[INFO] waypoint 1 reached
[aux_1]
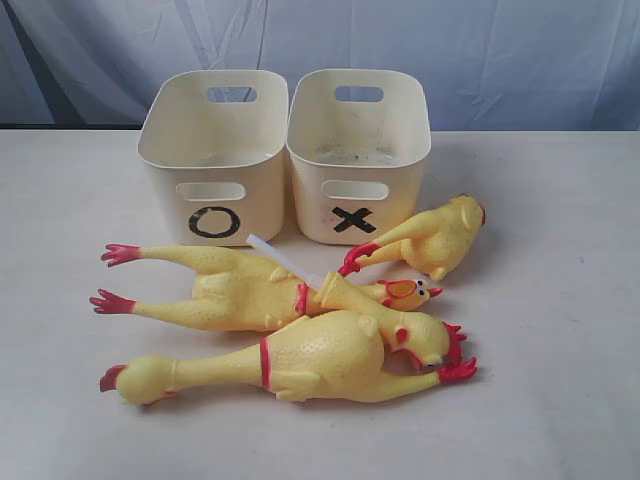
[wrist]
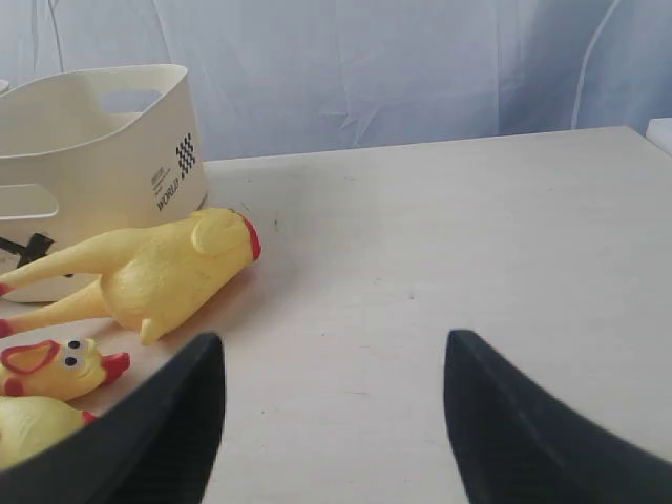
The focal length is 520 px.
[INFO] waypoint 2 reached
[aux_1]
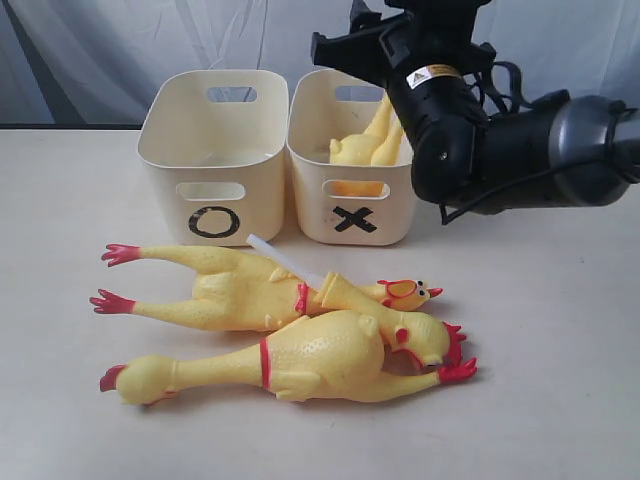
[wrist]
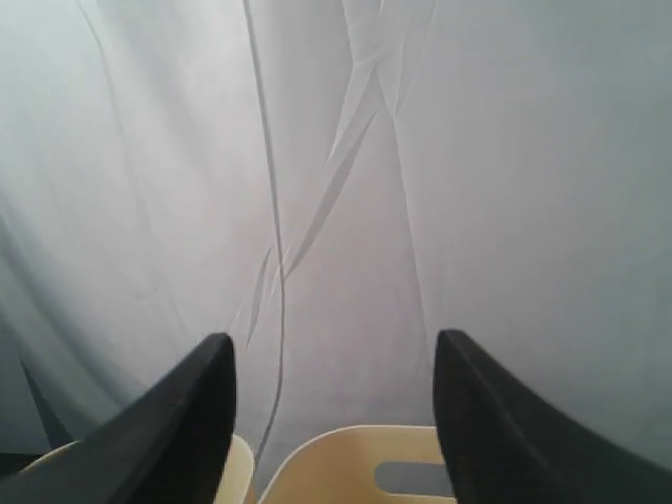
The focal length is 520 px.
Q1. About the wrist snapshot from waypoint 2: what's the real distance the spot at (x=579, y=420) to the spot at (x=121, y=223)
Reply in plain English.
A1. Measured in 3D, the distance from the spot at (x=579, y=420) to the spot at (x=121, y=223) is 541mm.

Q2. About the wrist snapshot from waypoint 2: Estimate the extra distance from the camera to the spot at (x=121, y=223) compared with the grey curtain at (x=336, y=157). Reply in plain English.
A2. Relative to the grey curtain at (x=336, y=157), the spot at (x=121, y=223) is further back by 95mm.

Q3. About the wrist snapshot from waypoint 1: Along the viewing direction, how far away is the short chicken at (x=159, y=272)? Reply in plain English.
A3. The camera sees the short chicken at (x=159, y=272) at a depth of 372mm.

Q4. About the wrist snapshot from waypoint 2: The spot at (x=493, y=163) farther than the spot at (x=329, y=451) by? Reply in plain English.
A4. The distance from the camera to the spot at (x=493, y=163) exceeds that to the spot at (x=329, y=451) by 119mm.

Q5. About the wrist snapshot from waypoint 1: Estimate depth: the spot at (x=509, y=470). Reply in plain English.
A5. In camera coordinates, the spot at (x=509, y=470) has a depth of 82mm.

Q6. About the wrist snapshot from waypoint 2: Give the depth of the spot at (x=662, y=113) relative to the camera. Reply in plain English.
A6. Measured from the camera, the spot at (x=662, y=113) is 427mm away.

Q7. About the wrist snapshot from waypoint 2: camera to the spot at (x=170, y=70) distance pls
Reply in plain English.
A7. Seen from the camera, the spot at (x=170, y=70) lies at a depth of 525mm.

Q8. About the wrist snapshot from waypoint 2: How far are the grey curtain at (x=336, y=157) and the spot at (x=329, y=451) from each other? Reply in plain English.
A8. distance from the grey curtain at (x=336, y=157) to the spot at (x=329, y=451) is roughly 273mm

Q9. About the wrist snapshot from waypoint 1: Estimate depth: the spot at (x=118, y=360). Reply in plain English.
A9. The scene depth at the spot at (x=118, y=360) is 348mm.

